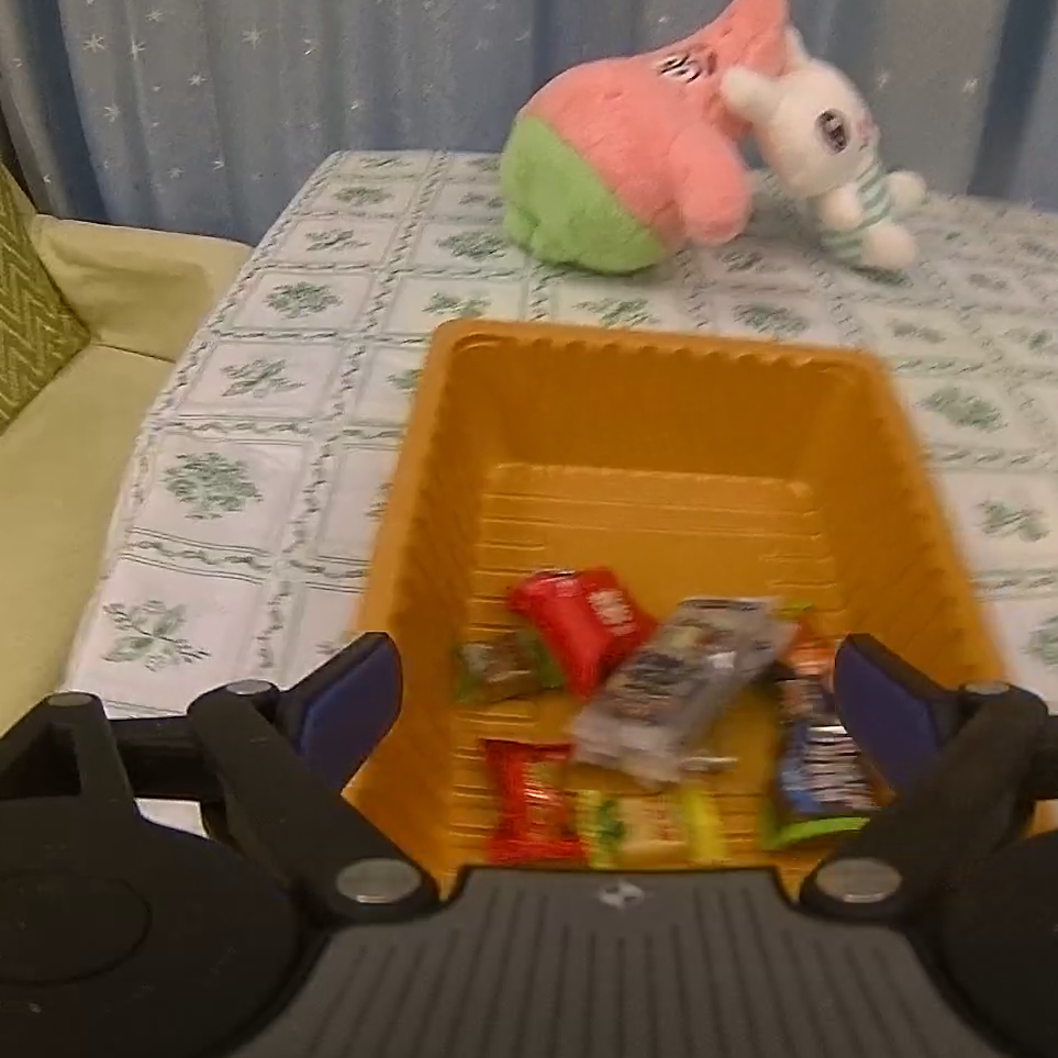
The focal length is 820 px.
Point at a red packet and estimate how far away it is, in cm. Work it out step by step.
Location: (581, 615)
Opposite edges: (536, 572), (617, 664)
Size in the image = √((617 − 536)² + (664 − 572)²) = 123 px
Physical size ≈ 4.6 cm
Distance from the camera = focal length × physical size / size in the image = 820 × 4.6 / 123 = 30.7 cm
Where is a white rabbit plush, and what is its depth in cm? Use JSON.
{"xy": [833, 159], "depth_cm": 52.2}
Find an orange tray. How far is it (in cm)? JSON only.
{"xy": [674, 412], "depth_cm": 38.5}
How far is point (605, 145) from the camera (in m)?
0.480
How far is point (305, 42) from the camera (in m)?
0.840
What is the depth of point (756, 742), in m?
0.283
